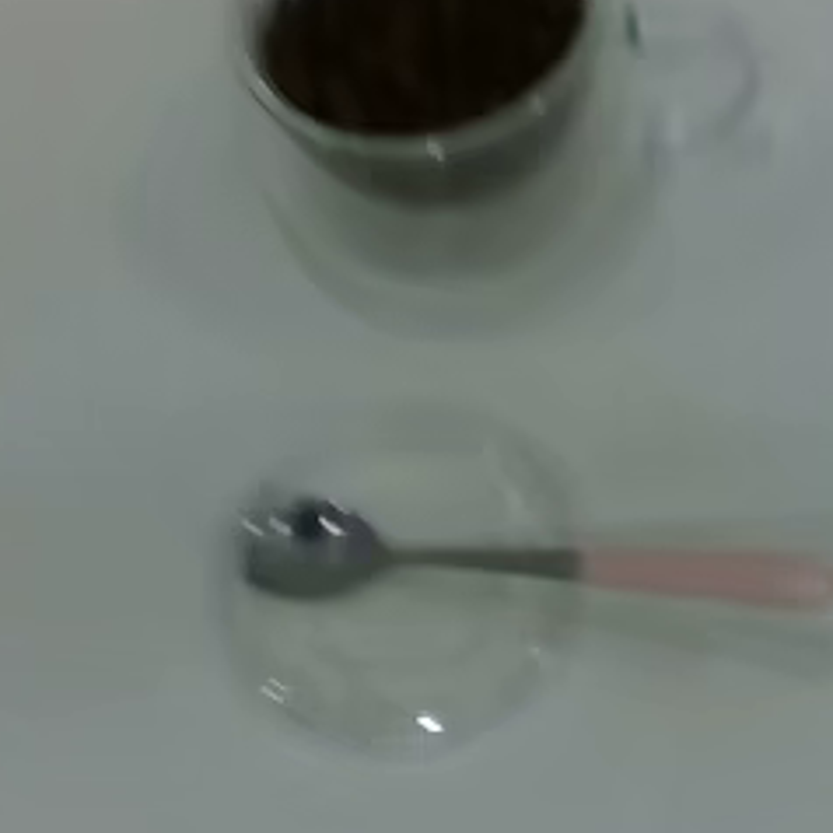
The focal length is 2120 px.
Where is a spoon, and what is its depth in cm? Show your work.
Pixel: (309, 547)
Opposite edges: (242, 546), (826, 562)
Apparent size = √((826 − 242)² + (562 − 546)²) = 584 px
Physical size ≈ 14.1 cm
Distance from the camera = focal length × physical size / apparent size = 2120 × 14.1 / 584 = 51.2 cm
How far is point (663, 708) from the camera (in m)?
0.49
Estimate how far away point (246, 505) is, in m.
0.53
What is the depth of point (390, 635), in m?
0.51
